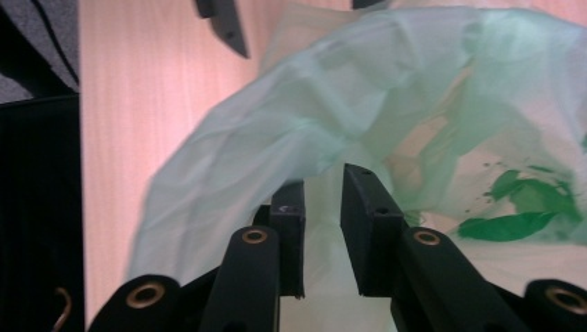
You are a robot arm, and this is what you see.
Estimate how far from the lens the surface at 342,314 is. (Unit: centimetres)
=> 22.2 centimetres
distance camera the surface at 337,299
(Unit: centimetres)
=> 22.3 centimetres
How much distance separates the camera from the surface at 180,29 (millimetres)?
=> 249 millimetres
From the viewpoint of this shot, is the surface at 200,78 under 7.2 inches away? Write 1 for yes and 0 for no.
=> 0
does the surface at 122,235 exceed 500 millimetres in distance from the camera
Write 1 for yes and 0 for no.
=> 0
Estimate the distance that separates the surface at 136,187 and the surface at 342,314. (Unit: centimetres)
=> 18.1 centimetres
